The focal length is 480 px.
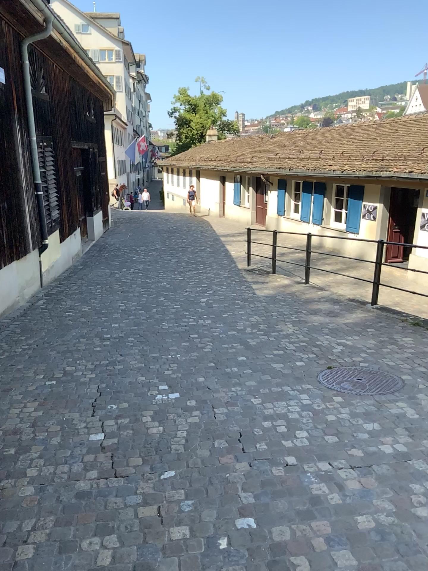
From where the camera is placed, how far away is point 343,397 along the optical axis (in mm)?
3814

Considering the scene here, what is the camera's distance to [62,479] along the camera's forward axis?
9.07 ft

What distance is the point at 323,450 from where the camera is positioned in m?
3.00

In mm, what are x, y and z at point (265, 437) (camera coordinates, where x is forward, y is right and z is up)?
(3193, 338, -1028)

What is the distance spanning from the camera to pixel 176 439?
3211 mm

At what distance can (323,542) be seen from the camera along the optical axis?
7.19ft

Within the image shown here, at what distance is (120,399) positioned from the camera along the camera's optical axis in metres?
3.89

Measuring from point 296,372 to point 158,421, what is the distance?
149 centimetres

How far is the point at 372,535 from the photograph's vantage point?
223cm

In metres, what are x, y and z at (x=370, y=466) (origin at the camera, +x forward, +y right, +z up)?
(2.80, 0.91, -1.07)

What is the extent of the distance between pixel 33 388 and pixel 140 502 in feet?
6.73

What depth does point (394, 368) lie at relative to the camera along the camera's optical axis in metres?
4.39

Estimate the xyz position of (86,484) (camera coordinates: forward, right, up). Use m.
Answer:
(2.72, -0.73, -1.14)

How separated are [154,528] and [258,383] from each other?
1967mm

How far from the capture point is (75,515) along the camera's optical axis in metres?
2.45
